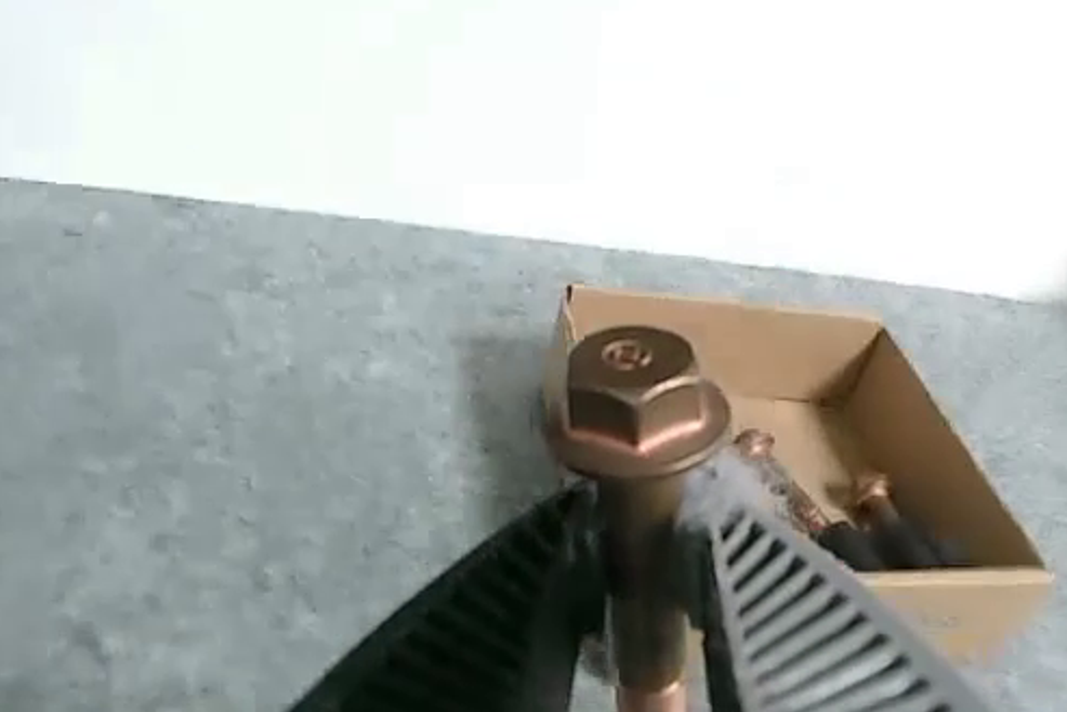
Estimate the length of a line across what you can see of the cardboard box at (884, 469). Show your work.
Actual size: about 19.7 cm
Edge pixels: (610, 290), (1050, 578)
Size in the image = sqrt((1050 - 610)^2 + (578 - 290)^2) = 526 px
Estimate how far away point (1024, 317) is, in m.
0.630
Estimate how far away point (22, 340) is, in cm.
35.0
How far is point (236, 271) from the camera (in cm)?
41.8
